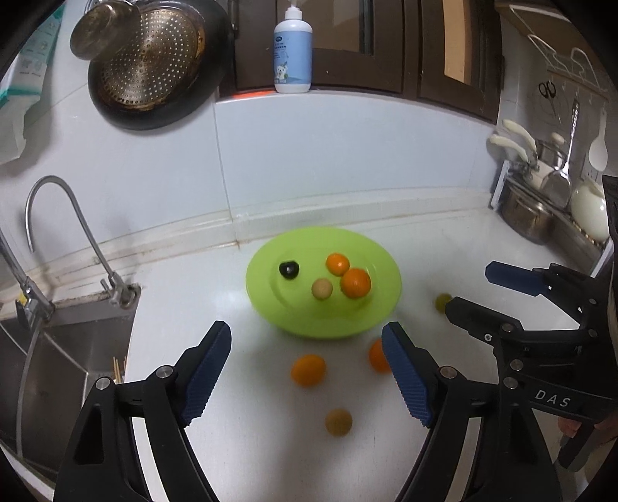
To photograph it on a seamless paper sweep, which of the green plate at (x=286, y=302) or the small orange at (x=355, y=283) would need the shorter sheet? the small orange
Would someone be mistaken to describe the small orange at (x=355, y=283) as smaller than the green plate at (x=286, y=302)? no
